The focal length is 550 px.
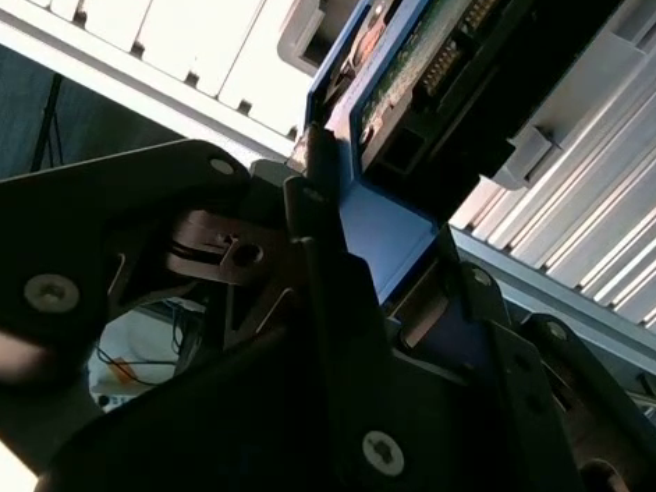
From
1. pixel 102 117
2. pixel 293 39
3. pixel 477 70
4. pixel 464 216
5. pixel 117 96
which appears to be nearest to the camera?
pixel 477 70

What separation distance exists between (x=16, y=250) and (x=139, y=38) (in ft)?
1.069

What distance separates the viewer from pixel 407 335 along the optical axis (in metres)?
0.128

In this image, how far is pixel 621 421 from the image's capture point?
0.101 metres

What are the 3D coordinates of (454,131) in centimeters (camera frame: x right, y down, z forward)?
(2.7, -2.4, 11.5)

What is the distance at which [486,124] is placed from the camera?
0.372 feet

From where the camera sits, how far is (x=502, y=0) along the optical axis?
0.104m

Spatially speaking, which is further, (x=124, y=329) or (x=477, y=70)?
(x=124, y=329)

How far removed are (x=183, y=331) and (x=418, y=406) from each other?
1.310m

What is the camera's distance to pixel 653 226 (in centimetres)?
43.6

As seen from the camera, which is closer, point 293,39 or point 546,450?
point 546,450

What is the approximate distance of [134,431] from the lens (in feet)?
0.199

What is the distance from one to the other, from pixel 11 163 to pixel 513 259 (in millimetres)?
1237

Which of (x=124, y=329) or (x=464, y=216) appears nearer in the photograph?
(x=464, y=216)

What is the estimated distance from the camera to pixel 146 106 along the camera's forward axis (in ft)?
1.245

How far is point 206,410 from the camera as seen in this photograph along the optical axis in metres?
0.067

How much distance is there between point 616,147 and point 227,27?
288 mm

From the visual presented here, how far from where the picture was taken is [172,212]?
98mm

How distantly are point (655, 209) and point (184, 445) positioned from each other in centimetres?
46.0

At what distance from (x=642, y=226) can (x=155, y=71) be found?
1.274 feet

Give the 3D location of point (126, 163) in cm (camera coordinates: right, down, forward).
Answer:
(-3.6, -1.5, 9.7)

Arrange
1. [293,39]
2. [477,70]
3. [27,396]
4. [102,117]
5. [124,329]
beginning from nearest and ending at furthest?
[27,396] → [477,70] → [293,39] → [102,117] → [124,329]

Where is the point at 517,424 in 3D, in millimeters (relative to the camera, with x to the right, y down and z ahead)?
(27, 25, 79)
